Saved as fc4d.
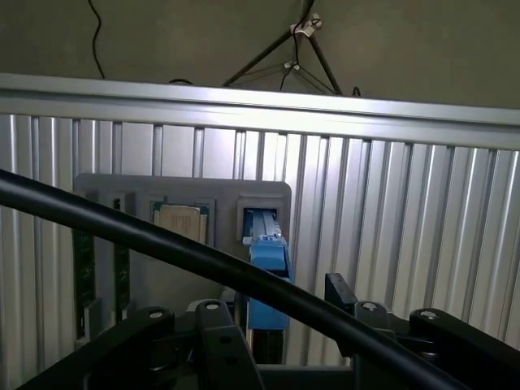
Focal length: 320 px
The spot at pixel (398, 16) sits 110cm from the camera.
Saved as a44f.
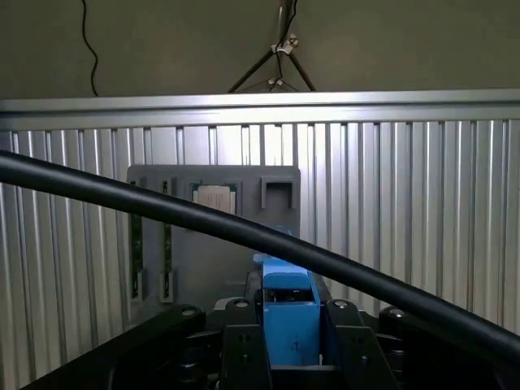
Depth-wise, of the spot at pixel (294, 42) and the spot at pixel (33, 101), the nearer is the spot at pixel (33, 101).
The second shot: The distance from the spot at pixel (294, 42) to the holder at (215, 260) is 69cm.
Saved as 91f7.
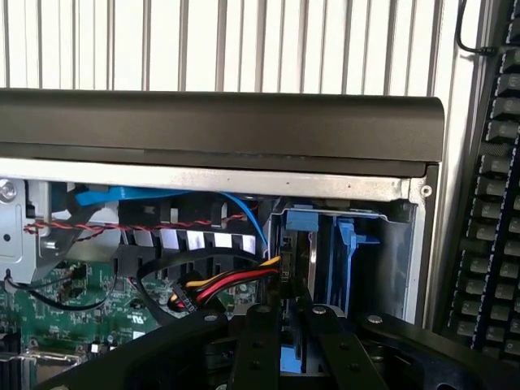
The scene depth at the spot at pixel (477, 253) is 28cm.
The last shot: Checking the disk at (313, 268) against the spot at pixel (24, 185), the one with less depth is the disk at (313, 268).
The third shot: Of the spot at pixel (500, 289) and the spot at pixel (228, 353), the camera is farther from the spot at pixel (500, 289).
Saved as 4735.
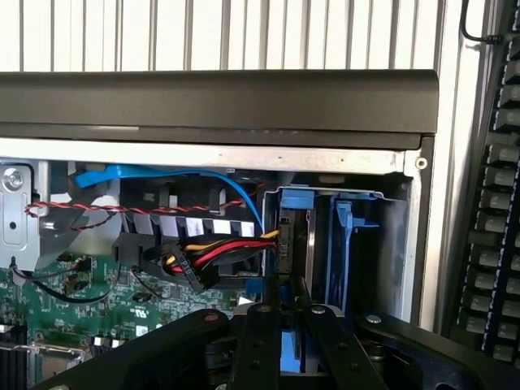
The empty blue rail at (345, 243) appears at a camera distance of 18cm.
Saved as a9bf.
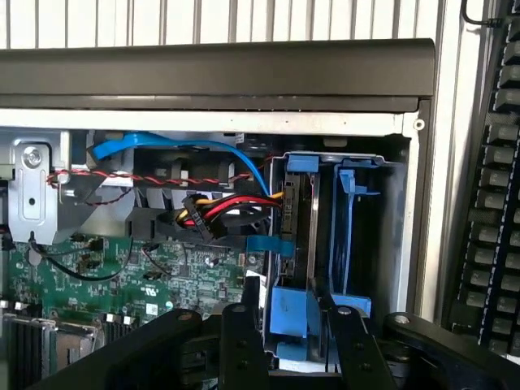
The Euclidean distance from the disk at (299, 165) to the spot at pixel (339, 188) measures 4cm.
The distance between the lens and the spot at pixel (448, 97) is 30cm.
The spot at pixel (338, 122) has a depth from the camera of 15cm.
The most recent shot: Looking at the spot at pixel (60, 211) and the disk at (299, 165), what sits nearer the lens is the disk at (299, 165).
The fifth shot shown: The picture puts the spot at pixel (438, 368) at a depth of 8cm.
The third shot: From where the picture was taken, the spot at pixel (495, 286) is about 27cm away.
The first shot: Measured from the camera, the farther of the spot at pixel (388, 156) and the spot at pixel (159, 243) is the spot at pixel (388, 156).
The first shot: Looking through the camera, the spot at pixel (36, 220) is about 32cm away.
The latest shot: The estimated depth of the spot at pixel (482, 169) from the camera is 28cm.
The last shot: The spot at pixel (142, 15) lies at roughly 35cm from the camera.
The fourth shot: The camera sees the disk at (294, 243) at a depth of 17cm.
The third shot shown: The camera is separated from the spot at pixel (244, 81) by 32cm.
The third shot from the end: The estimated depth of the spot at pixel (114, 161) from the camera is 16cm.
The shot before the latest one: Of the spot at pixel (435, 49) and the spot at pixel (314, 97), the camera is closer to the spot at pixel (314, 97).
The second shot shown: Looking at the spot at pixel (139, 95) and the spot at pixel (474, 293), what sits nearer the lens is the spot at pixel (474, 293).
